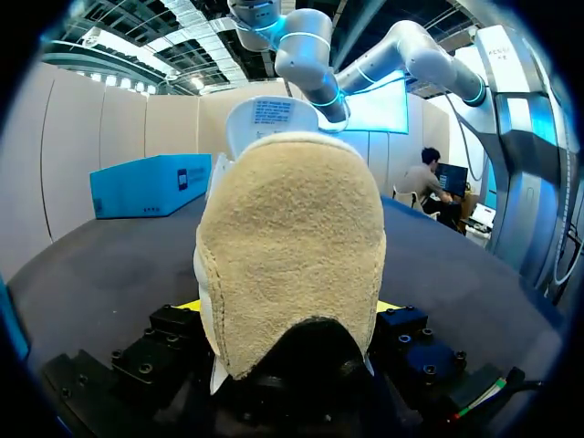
**Question:** How much distance separates the camera from the surface at (374, 261)?
**Answer:** about 0.06 metres

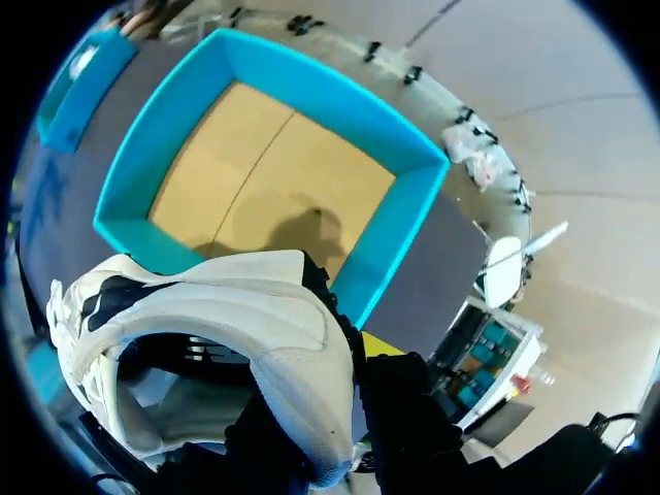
**Question:** How much distance separates the camera from the surface at (356, 321)?
**Answer:** about 0.24 metres

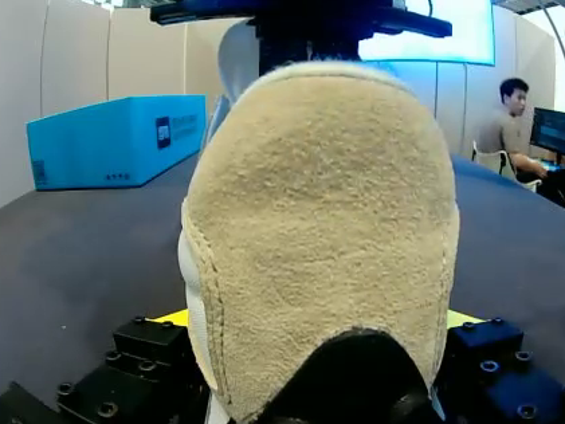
**Question:** How much distance separates the camera from the surface at (87, 140)?
**Answer:** about 0.38 metres

